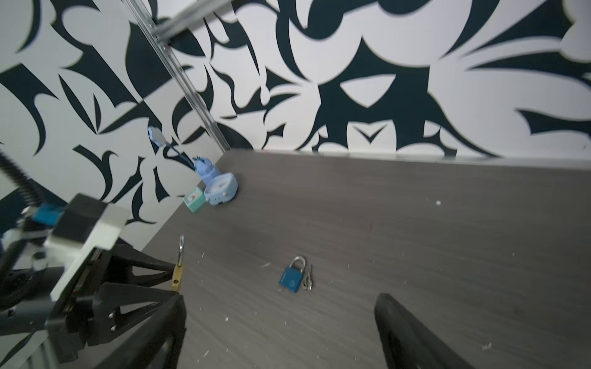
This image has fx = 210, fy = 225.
To be level with the blue padlock at x=290, y=281, the gripper must still advance 21 centimetres.
